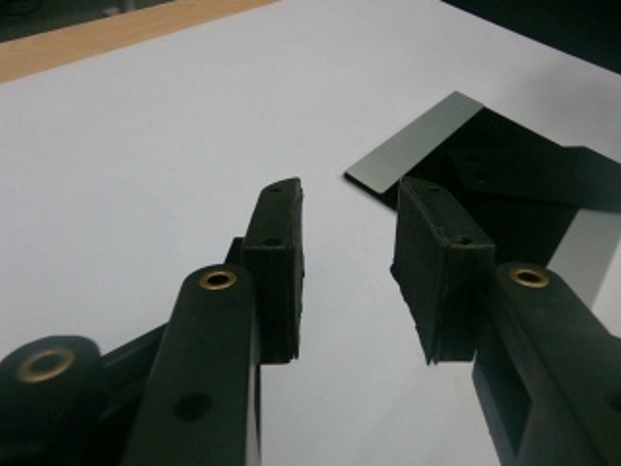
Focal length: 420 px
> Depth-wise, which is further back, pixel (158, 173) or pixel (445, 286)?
pixel (158, 173)
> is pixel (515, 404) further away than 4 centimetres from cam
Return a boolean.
true
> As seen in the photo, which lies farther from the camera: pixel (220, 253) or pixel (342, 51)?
pixel (342, 51)
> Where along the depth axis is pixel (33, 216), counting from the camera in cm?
22.5 centimetres
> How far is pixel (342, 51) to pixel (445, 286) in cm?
36.4 centimetres
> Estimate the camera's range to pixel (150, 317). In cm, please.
19.5 centimetres
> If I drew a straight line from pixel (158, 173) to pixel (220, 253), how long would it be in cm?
7.3 centimetres
